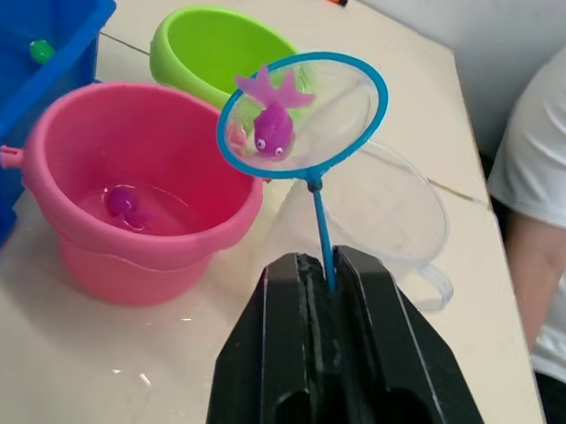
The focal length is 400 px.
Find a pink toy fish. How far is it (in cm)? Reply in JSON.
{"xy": [273, 124], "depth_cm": 18.1}
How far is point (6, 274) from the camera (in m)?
0.218
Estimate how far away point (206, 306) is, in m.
0.252
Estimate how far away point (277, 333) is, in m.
0.063
